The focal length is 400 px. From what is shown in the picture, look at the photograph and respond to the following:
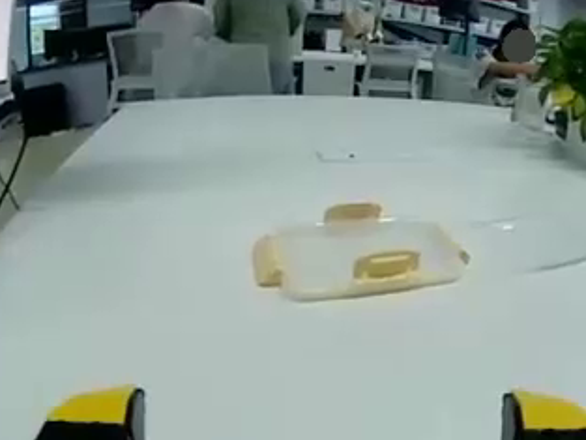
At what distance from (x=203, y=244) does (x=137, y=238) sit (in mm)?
75

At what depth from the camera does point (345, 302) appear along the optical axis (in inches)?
12.53

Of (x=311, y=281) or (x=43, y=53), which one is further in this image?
(x=43, y=53)

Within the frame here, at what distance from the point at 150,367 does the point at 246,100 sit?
3.193 feet

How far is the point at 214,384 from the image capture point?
239 mm

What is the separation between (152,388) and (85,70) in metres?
4.738

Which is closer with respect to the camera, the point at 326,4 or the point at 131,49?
the point at 131,49

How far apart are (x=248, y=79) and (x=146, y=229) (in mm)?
1167

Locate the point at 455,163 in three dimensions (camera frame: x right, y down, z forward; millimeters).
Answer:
(286, -99, 651)

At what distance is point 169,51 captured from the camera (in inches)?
51.72

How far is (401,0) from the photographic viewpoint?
5245mm

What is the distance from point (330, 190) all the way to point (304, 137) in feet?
0.833

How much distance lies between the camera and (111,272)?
0.344 m

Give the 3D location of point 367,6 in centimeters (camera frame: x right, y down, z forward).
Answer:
(81.8, -244.2, 399.5)

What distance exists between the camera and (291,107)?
1011 millimetres

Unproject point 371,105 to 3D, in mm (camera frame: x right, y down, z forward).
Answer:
(226, -333, 1103)

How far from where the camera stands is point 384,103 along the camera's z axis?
113.5 centimetres

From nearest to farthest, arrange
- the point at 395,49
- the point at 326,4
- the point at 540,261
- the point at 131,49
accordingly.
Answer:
the point at 540,261 < the point at 131,49 < the point at 395,49 < the point at 326,4

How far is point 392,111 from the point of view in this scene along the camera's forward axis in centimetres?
102.8

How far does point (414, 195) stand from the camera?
51.7cm

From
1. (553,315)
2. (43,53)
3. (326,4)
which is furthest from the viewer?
(326,4)

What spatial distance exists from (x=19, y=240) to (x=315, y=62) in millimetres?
2856

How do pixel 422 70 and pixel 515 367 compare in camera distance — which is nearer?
pixel 515 367
